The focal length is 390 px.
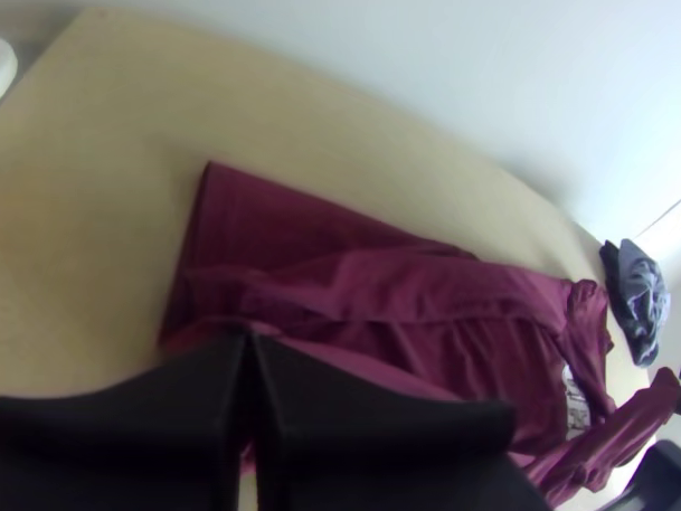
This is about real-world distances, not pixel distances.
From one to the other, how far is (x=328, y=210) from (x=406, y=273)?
0.078 metres

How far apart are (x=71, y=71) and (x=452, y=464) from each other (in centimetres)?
35.8

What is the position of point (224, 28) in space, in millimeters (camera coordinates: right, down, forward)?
(-149, -324, 462)

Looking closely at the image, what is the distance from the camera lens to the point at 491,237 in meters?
0.450

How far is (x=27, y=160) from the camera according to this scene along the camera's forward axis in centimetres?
18.7

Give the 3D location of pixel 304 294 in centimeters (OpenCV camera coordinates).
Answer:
(-2.0, 2.2, 21.8)

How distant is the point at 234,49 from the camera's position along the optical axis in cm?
37.1

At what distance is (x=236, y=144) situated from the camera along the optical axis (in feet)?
0.970

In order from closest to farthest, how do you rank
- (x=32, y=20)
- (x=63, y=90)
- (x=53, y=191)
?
(x=53, y=191)
(x=63, y=90)
(x=32, y=20)

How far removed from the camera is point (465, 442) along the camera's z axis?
0.047m

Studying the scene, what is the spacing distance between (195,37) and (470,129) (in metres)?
0.509

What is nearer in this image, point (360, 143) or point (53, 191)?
point (53, 191)

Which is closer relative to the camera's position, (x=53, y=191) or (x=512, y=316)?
(x=53, y=191)

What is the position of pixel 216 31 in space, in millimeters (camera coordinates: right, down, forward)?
(-160, -320, 462)

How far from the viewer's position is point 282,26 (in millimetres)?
473

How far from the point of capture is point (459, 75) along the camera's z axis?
1.856ft

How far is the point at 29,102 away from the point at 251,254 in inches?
8.37

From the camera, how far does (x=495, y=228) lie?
1.541 ft

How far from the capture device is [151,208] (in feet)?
0.741

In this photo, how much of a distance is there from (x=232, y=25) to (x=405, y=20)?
250 mm

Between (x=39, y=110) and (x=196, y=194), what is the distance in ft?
0.472

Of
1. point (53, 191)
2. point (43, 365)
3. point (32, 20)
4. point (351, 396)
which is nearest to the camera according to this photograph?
point (351, 396)

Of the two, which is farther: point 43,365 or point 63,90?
point 63,90
